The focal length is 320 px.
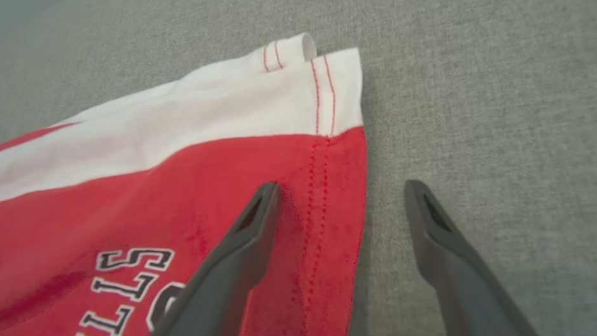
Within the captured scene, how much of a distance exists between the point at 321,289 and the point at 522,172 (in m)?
0.070

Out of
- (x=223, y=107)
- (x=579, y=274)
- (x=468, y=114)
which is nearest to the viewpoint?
(x=579, y=274)

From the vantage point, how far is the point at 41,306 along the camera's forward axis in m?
0.125

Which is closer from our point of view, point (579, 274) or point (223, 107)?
point (579, 274)

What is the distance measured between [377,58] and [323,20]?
0.118ft

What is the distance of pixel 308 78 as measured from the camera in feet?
0.366

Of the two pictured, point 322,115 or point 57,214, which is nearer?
point 322,115

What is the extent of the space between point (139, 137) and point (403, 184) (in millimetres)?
107

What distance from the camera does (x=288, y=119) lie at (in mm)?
114

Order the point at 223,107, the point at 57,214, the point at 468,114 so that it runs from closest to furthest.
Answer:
the point at 468,114, the point at 223,107, the point at 57,214

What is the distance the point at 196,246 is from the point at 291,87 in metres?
0.065

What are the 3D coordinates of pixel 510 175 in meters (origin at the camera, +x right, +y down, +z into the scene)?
(0.064, 0.002, 0.088)

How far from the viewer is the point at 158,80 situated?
170 mm

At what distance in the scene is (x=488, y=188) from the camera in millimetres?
89

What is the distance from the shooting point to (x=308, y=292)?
3.73 inches

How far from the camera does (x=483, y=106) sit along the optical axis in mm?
97

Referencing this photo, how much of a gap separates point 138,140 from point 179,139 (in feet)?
0.063

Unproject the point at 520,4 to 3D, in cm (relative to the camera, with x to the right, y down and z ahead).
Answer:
(8.1, -6.1, 10.5)

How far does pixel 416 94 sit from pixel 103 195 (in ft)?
0.439

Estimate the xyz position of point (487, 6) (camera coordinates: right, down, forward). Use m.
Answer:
(0.071, -0.061, 0.109)

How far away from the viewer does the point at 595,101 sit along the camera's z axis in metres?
0.085

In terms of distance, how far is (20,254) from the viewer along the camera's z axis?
5.60 inches

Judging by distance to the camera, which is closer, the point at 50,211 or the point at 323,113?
the point at 323,113
